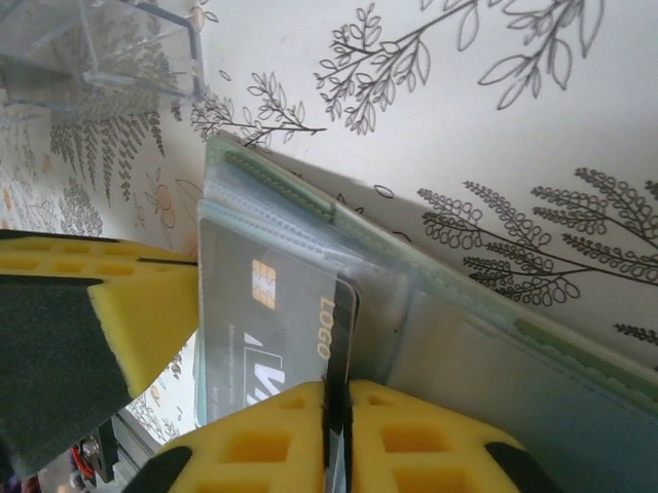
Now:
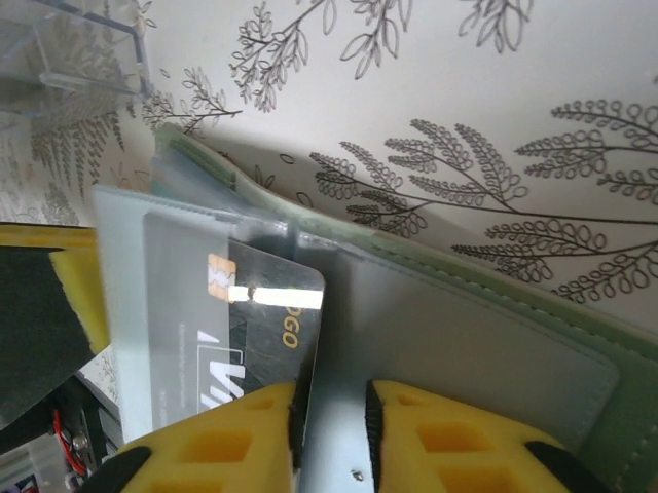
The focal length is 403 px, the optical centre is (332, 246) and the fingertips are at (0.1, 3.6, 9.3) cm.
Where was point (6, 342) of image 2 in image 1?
[40, 383]
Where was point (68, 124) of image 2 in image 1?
[96, 119]
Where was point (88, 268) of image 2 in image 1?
[130, 306]
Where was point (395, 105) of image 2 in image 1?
[554, 147]
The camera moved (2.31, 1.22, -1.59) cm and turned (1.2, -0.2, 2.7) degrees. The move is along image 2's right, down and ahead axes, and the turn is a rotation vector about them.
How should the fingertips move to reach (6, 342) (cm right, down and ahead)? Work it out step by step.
In image 1: (40, 383)
Lens distortion: small
Corrected for the turn = (40, 383) rotated by (-1.2, 0.2, -2.7) degrees = (47, 406)
Disparity in y = 406 − 342 = 64 px
Pixels from centre = 406 − 246 = 160 px
Depth = (focal length × move down − pixels from centre × move ahead) ÷ disparity = (403 × 1.22 − 160 × (-1.59)) ÷ 64 = (491.66 − (-254.4)) ÷ 64 = 746.06 ÷ 64 = 11.7 cm
Right of the camera = (x − centre x) × depth ÷ focal length = (6 − 332) × 11.7 ÷ 403 = -9.5 cm
Down from the camera = (y − centre y) × depth ÷ focal length = (342 − 246) × 11.7 ÷ 403 = 2.8 cm
Offset = (right, down, depth) − fingertips = (-9.5, 2.8, 11.7) − (0.1, 3.6, 9.3) = (-9.6, -0.8, 2.4) cm
Between the fingers? no
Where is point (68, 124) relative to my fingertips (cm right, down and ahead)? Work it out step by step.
In image 1: (96, 119)
Lens distortion: small
Corrected for the turn = (96, 119) rotated by (-1.2, 0.2, -2.7) degrees = (94, 140)
Disparity in x = 94 − 68 = 26 px
Pixels from centre = 94 − 332 = -238 px
Depth = (focal length × move right − pixels from centre × move ahead) ÷ disparity = (403 × 2.31 − (-238) × (-1.59)) ÷ 26 = (930.93 − 378.42) ÷ 26 = 552.51 ÷ 26 = 21.3 cm
Right of the camera ≈ -14.1 cm
Down from the camera ≈ -6.5 cm
Offset = (right, down, depth) − fingertips = (-14.1, -6.5, 21.3) − (0.1, 3.6, 9.3) = (-14.2, -10.1, 12.0) cm
Between the fingers? no
